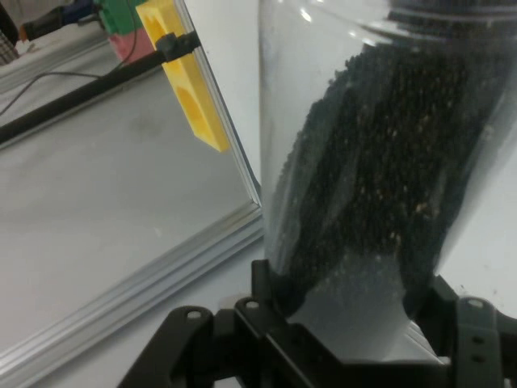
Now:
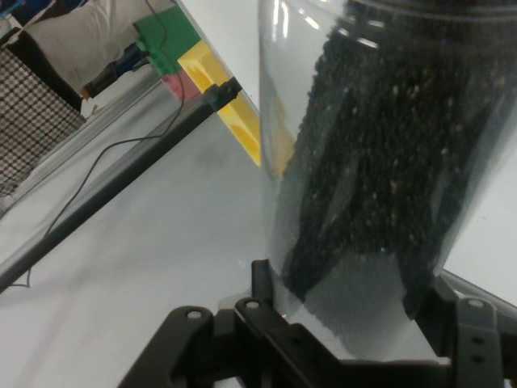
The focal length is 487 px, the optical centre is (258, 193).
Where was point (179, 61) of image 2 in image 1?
[138, 8]
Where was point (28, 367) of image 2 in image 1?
out of view
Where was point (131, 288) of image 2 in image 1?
[32, 238]
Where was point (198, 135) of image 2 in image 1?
[136, 101]
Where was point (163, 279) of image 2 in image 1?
[70, 234]
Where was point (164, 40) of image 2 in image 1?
out of view
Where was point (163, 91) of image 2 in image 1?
[107, 52]
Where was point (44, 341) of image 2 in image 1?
out of view
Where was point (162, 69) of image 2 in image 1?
[112, 27]
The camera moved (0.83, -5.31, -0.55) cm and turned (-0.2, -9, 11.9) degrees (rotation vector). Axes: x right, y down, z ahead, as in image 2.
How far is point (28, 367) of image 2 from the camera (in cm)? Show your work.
In image 1: out of view, so can't triangulate
Depth by eye ≈ 130.2 cm
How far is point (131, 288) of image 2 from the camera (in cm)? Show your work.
In image 1: (32, 238)
Lens distortion: small
With the camera's turn undone = (32, 238) rotated by (0.2, 9, -11.9) degrees = (132, 269)
Shift in y = 269 - 288 = -19 px
Pixels from centre = 269 - 193 = 76 px
Depth = (focal length · move down - pixels from centre · move ahead) / shift = (487 · (-5.31) - 76 · (-0.55)) / (-19) = (-2585.97 - (-41.8)) / (-19) = -2544.17 / (-19) = 133.9 cm
